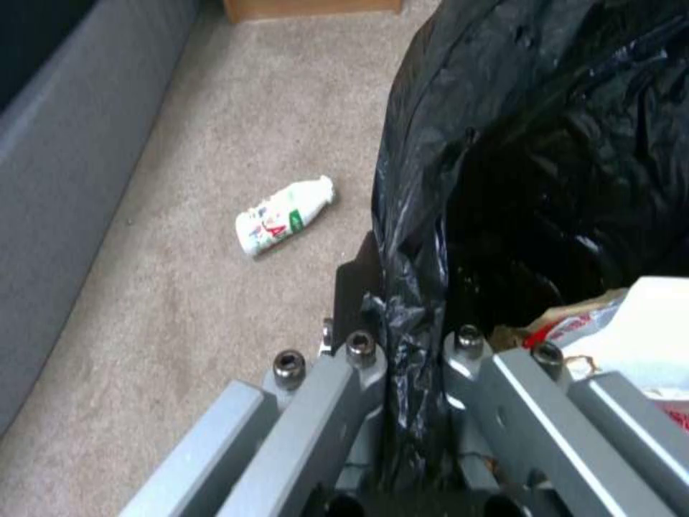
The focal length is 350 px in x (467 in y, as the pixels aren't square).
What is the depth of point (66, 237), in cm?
52.2
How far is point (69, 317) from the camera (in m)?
0.541
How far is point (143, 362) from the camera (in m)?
0.487
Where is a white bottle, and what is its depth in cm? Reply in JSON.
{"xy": [283, 214], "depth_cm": 49.4}
